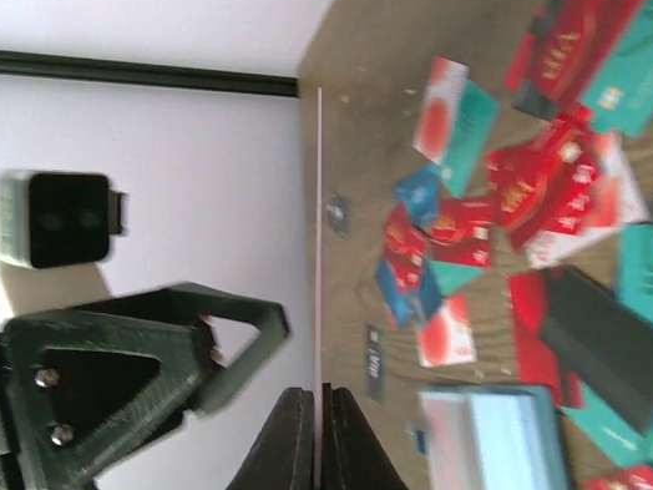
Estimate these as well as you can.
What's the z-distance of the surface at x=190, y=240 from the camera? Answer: around 831 mm
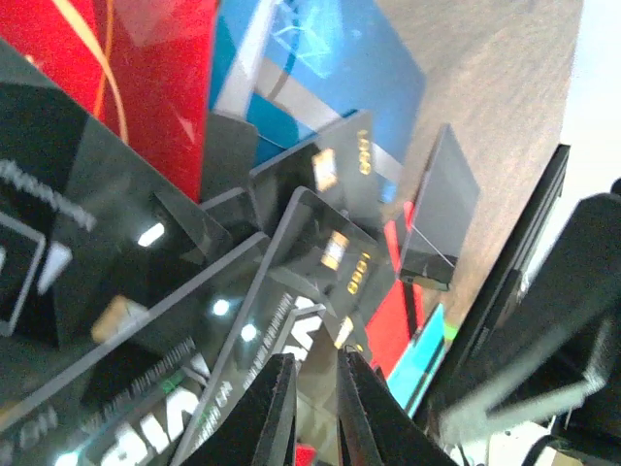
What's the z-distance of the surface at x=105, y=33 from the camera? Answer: around 60 mm
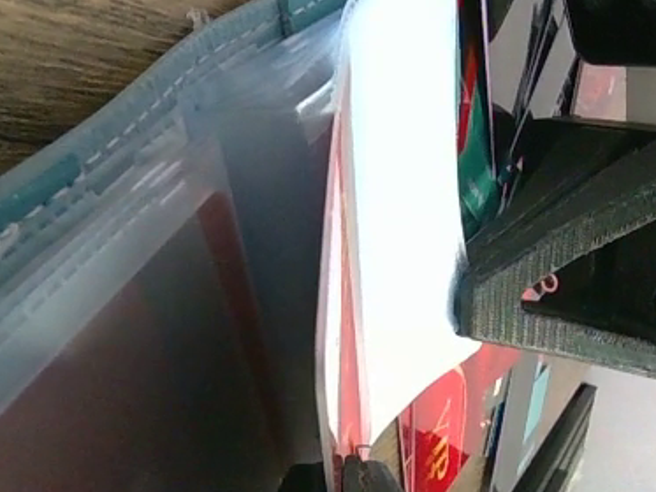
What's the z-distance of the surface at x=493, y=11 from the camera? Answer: around 173 mm
